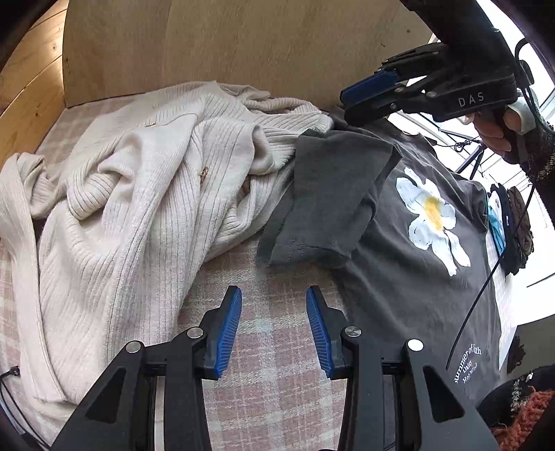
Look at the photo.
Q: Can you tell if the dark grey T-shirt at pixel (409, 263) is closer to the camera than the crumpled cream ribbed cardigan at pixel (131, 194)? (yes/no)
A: no
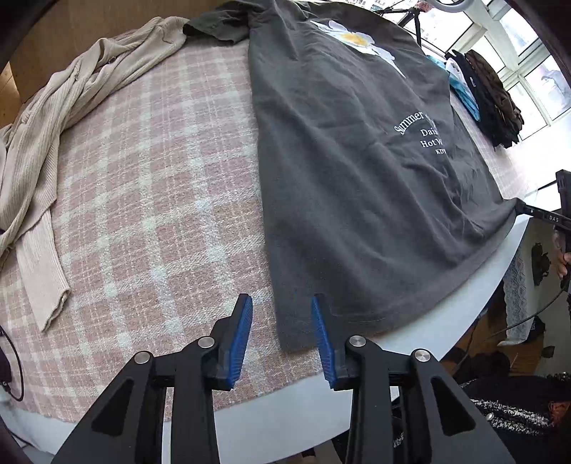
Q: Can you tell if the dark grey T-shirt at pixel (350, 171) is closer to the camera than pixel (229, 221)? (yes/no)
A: no
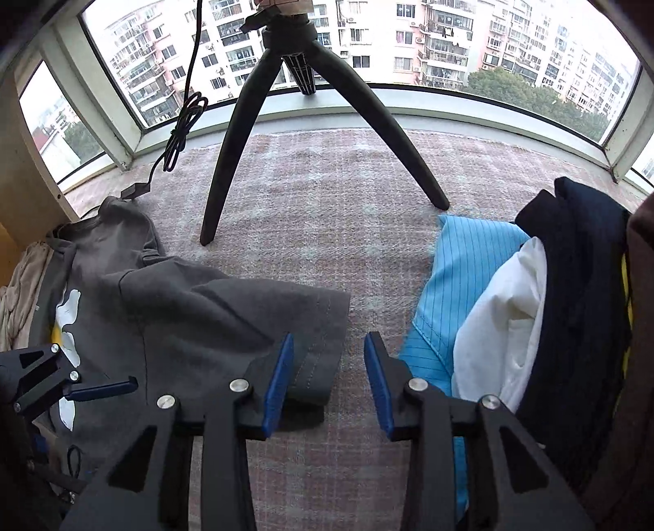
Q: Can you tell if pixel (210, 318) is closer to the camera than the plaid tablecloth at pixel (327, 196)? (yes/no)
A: yes
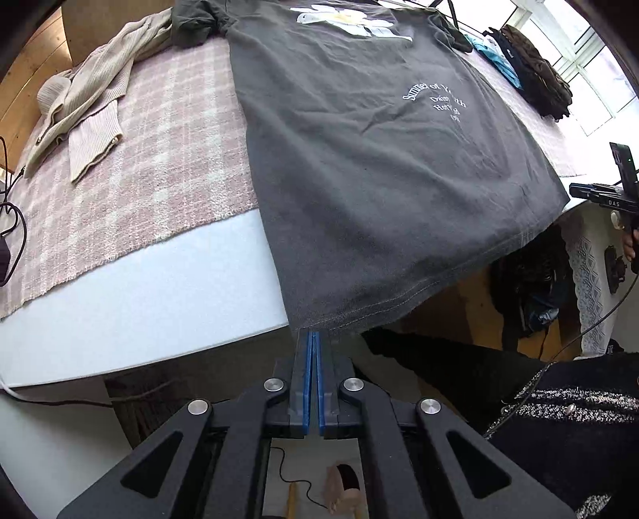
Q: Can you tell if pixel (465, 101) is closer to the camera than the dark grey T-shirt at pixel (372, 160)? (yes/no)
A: no
